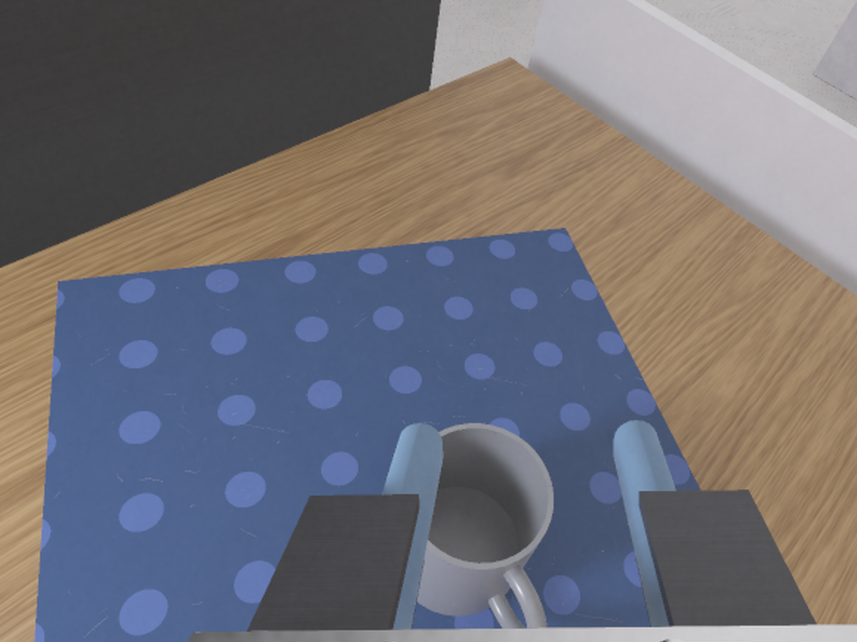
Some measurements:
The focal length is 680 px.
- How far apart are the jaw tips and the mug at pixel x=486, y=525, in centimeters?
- Something like 30.2 centimeters.
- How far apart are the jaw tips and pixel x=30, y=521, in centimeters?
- Something like 37.1 centimeters.
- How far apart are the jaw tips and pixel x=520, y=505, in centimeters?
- Something like 28.1 centimeters.
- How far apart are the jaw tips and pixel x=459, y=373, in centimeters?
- Something like 35.5 centimeters.
